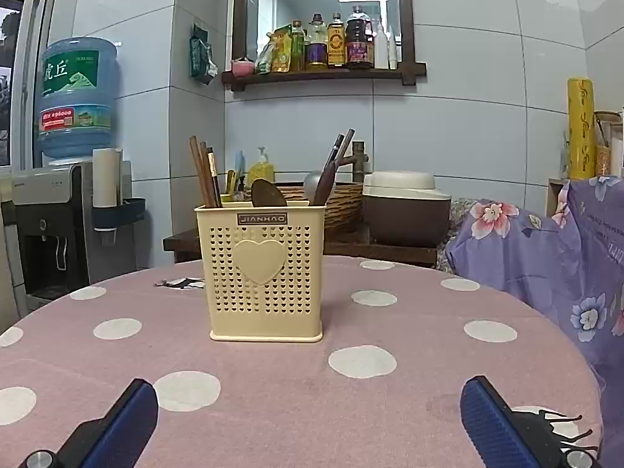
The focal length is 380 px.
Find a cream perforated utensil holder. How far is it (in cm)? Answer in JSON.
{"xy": [262, 257], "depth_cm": 41.0}
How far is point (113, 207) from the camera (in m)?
0.968
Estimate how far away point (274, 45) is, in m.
1.245
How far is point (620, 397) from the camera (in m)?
0.573
